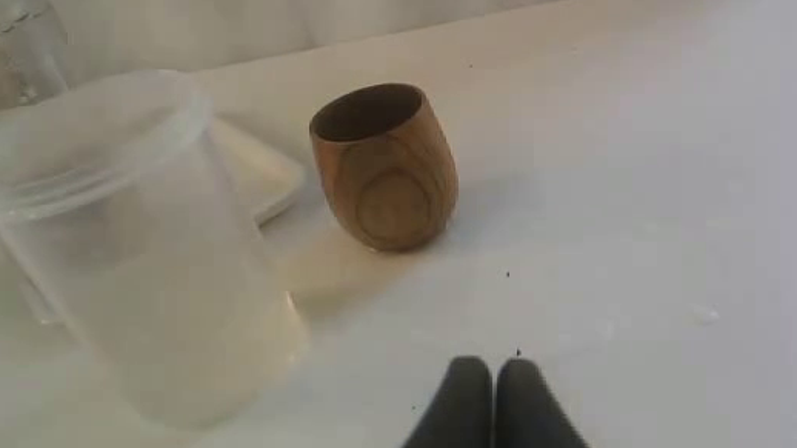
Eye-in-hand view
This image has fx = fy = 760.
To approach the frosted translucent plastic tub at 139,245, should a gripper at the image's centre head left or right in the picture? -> left
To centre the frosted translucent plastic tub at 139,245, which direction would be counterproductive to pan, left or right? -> right
